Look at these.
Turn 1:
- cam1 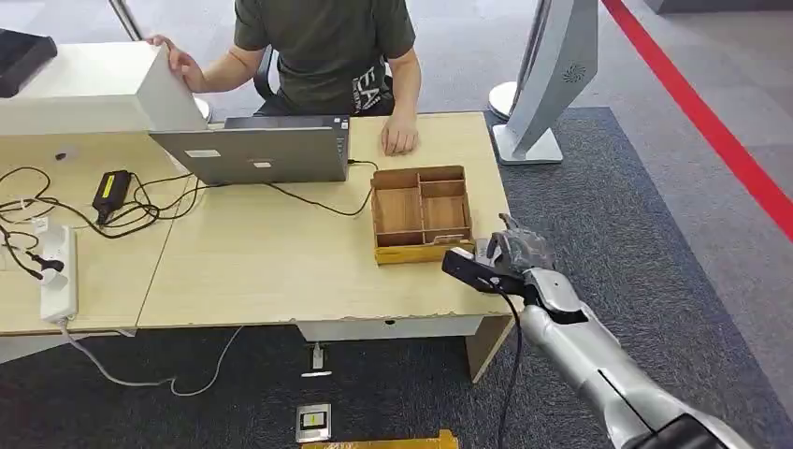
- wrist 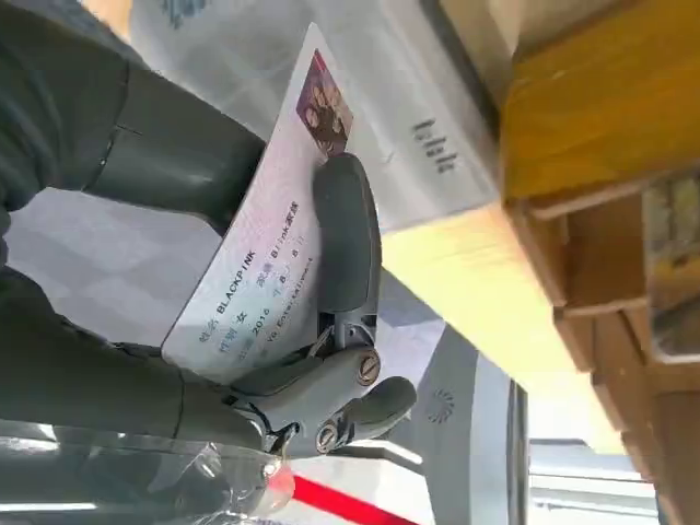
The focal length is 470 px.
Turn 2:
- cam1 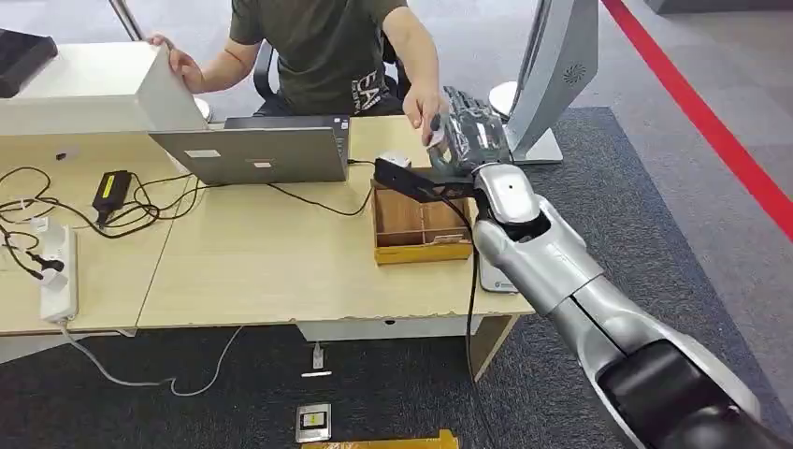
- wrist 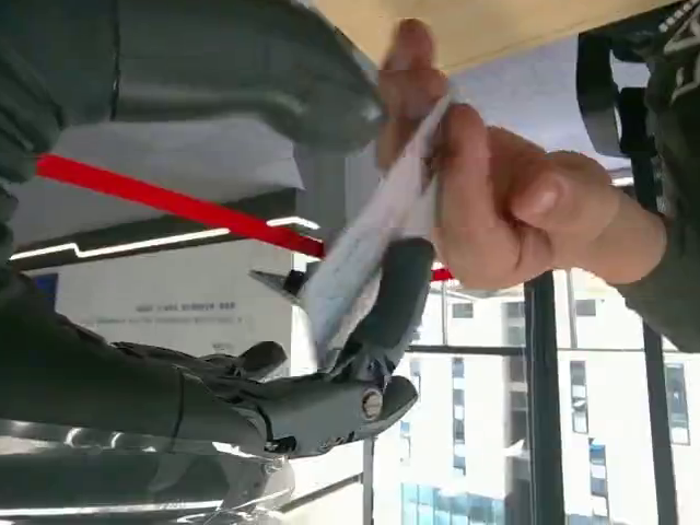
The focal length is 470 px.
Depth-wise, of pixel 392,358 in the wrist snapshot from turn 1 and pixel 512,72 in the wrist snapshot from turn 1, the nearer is pixel 512,72 in the wrist snapshot from turn 1.
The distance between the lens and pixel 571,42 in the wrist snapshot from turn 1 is 0.141 m.
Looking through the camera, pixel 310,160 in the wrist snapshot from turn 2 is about 1.360 m away.
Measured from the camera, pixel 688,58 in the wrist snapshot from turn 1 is 0.112 m away.
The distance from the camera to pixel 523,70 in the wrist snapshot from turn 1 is 0.148 m.
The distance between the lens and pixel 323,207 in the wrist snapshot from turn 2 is 1.304 m.
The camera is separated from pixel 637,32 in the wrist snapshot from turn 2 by 0.756 m.
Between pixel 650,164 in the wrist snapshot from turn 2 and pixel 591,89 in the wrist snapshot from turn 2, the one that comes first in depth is pixel 591,89 in the wrist snapshot from turn 2.
